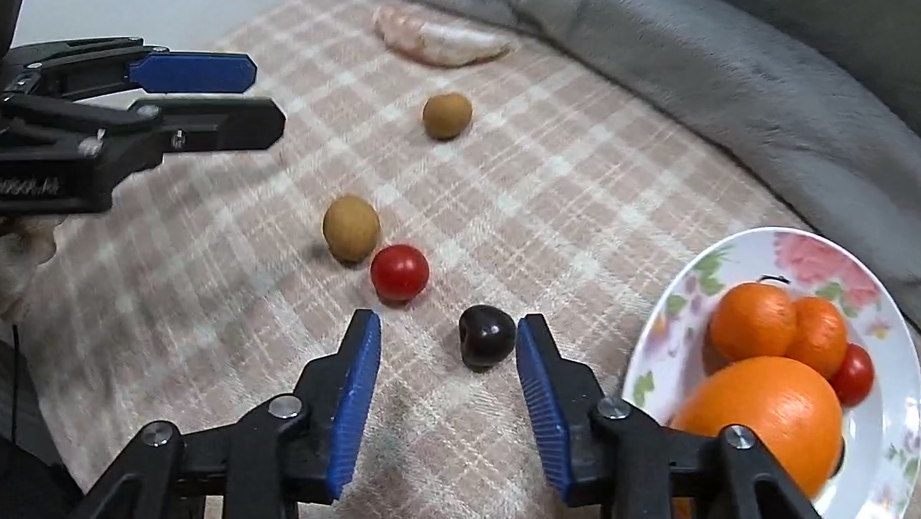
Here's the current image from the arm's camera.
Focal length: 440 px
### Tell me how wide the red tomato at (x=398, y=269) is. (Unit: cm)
2.5 cm.

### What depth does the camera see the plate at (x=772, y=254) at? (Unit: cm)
15.8 cm.

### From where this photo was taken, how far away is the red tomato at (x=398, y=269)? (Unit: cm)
17.9 cm.

